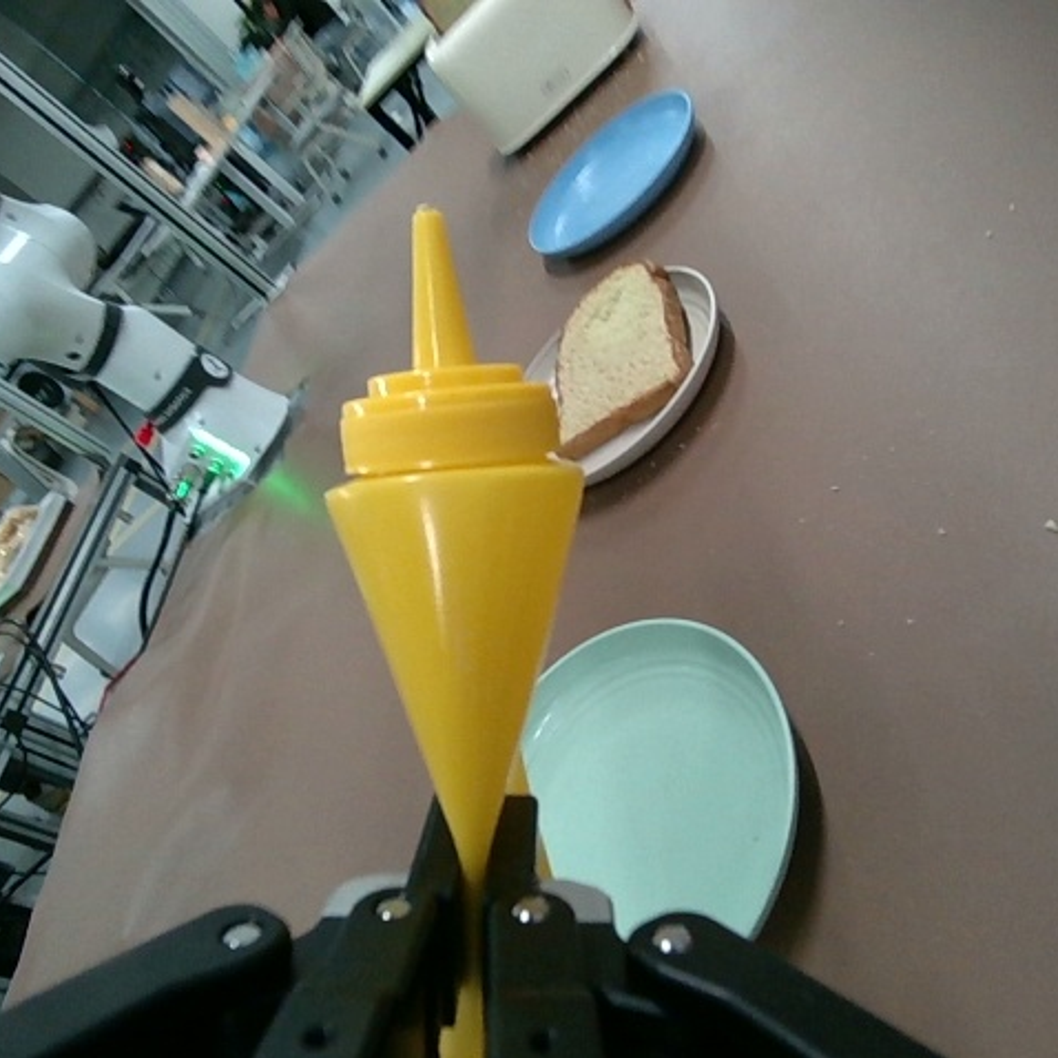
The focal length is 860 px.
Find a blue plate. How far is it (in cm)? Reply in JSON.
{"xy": [625, 164], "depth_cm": 83.5}
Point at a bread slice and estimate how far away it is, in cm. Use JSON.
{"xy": [625, 355], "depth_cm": 60.6}
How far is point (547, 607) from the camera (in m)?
0.143
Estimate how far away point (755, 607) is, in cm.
43.8
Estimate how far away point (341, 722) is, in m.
0.651
